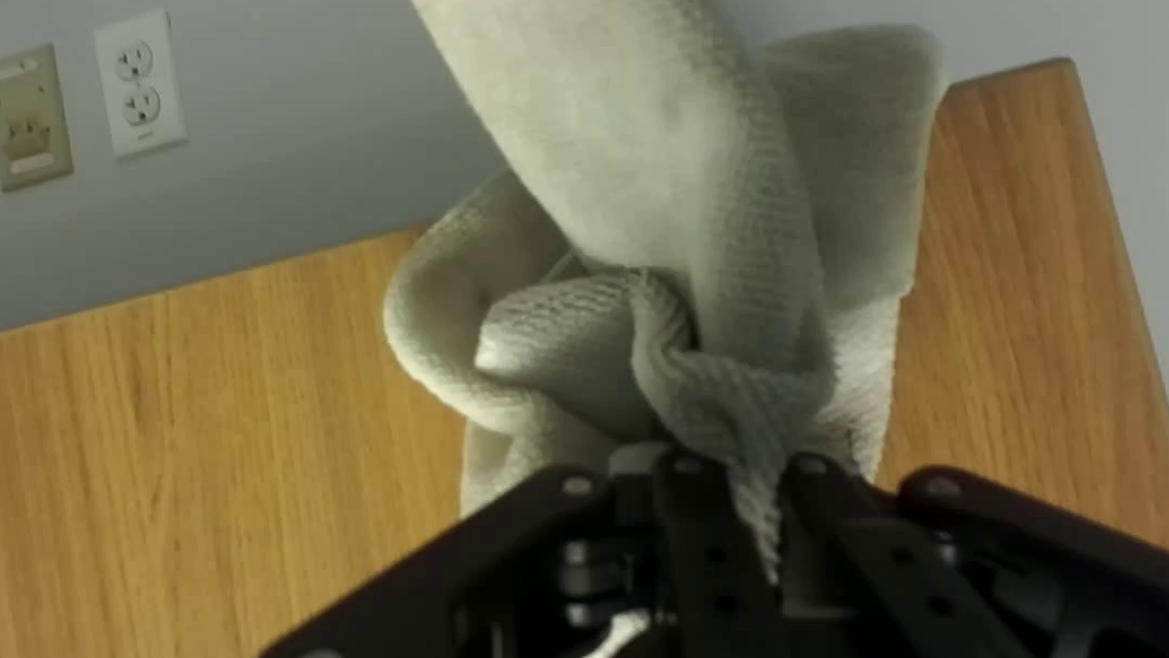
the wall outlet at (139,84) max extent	0.118 metres.
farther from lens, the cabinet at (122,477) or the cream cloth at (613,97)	The cabinet.
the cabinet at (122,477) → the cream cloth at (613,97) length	0.187 metres.
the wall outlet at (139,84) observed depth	0.679 metres.
